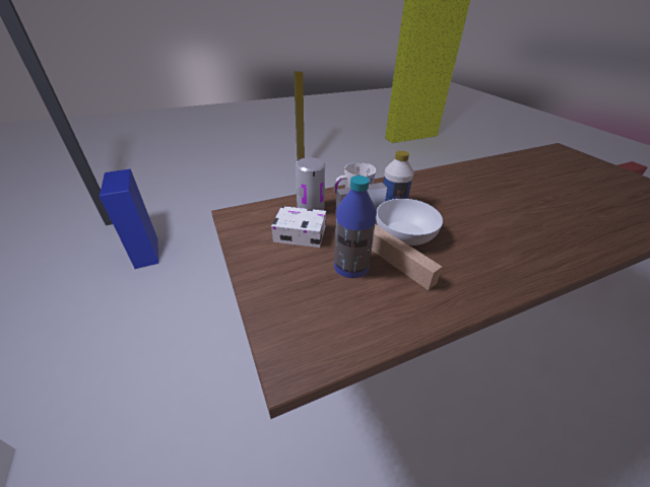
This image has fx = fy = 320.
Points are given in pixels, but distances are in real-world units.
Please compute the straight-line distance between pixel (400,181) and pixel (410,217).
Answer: 3.4 inches
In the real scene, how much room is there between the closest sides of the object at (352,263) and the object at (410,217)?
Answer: 2.4 inches
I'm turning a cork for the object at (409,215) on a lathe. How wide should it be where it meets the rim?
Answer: 5.2 inches
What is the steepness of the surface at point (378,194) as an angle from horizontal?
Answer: 89 deg
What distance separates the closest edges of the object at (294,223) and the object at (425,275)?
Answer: 3.6 inches
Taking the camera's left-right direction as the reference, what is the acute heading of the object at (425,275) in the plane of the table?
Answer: 51 deg
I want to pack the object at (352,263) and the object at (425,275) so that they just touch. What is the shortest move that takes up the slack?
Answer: 1.2 inches
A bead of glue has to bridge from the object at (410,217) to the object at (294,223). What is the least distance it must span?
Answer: 4.3 inches
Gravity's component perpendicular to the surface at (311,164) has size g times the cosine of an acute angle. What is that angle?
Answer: 2 deg
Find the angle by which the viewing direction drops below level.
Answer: 39 deg
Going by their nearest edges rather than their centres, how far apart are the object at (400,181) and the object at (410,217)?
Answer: 0.7 inches
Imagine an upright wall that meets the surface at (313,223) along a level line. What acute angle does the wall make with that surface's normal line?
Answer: 0 deg
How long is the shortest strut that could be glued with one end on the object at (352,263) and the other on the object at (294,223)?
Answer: 1.9 inches
